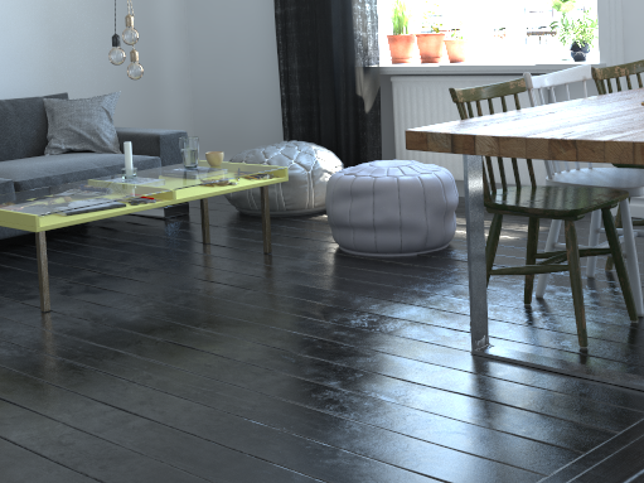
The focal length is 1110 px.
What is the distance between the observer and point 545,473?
2760 millimetres

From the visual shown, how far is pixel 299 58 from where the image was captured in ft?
22.4

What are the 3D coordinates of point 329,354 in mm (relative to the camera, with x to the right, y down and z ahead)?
(20, 360, 3693)

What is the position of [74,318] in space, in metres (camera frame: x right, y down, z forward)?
(-0.94, 0.29, 4.23)

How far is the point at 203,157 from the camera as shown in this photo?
307 inches

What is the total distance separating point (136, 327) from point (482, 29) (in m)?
3.45

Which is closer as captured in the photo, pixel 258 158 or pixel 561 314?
pixel 561 314

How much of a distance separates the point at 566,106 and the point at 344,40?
2700 mm

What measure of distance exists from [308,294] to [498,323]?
818 millimetres

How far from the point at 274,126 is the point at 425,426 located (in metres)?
4.44

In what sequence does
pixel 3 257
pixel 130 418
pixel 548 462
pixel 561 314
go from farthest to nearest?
pixel 3 257 → pixel 561 314 → pixel 130 418 → pixel 548 462

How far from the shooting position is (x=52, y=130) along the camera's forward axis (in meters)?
6.33

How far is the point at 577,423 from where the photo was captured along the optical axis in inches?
121

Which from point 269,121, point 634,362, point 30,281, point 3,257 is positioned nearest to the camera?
point 634,362

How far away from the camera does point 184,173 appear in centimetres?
1090

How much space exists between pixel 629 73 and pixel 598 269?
32.5 inches

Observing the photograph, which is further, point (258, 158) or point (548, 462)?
point (258, 158)

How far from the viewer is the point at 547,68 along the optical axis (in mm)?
5856

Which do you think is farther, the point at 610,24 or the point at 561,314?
the point at 610,24

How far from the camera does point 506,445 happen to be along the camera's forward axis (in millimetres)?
2930

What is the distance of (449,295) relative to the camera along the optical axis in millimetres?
4375

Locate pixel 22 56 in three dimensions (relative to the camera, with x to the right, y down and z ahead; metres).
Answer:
(-1.86, -1.14, 6.69)

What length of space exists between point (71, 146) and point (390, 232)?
219 centimetres
